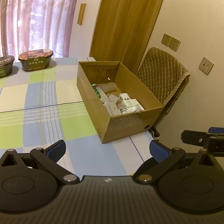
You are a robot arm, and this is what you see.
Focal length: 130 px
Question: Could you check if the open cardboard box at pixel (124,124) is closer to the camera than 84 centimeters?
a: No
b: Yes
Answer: b

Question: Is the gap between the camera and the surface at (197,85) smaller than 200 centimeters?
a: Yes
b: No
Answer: a

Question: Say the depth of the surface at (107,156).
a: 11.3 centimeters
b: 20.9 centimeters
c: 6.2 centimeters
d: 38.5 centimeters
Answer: d

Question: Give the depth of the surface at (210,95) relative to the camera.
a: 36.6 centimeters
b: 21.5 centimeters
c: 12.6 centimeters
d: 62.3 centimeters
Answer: d

